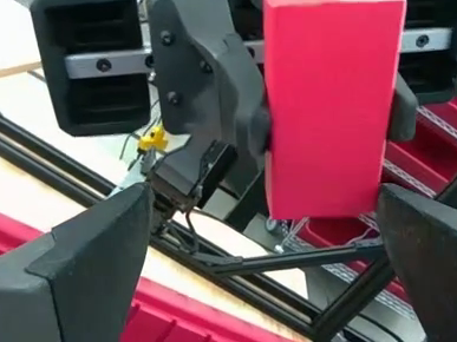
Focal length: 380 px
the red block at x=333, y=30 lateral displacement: Right 15 mm
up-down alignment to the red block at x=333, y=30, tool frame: Up 47 mm
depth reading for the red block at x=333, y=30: 92 mm
